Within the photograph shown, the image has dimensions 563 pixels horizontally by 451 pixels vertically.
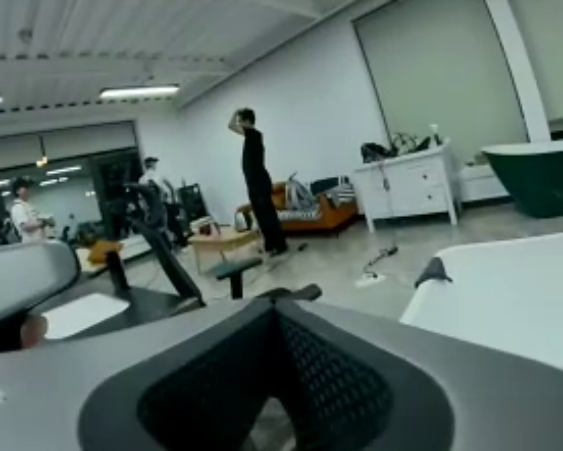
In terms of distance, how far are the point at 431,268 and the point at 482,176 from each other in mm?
2413

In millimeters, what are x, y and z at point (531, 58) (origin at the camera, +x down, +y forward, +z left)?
(-1436, 2146, -2434)

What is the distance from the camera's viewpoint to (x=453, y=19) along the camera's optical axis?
2435 millimetres

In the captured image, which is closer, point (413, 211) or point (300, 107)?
point (413, 211)

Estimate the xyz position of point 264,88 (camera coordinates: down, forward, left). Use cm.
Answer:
(-200.6, 420.1, 25.9)

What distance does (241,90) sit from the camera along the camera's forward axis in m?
4.48

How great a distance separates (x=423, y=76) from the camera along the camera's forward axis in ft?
9.48

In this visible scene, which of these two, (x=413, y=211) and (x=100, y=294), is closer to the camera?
(x=100, y=294)

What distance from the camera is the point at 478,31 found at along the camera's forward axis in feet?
7.72

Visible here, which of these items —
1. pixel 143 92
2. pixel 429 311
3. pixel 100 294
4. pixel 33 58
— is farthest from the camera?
pixel 143 92

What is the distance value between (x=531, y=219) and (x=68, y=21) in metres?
4.38

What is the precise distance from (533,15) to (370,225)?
2730 millimetres

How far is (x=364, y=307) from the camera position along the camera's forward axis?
1988mm

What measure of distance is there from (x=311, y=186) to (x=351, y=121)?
1032 millimetres

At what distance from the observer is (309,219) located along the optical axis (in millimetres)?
3624

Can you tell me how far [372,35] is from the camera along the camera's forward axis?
3.02 m

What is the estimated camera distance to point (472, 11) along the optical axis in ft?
7.51

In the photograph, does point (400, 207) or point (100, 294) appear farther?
point (400, 207)

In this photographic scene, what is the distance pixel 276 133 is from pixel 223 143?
1.23m

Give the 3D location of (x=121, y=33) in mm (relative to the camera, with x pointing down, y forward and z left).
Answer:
(-1892, 2501, 1687)

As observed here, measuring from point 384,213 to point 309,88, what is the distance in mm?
1922

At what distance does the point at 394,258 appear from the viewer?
2550 millimetres

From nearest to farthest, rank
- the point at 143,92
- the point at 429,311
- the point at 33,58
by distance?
the point at 429,311 → the point at 33,58 → the point at 143,92
